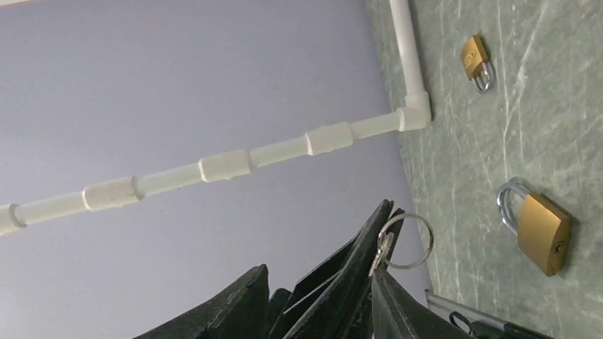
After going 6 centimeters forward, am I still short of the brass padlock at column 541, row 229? Yes.
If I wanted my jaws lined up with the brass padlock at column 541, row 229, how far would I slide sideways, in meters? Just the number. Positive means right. +0.197
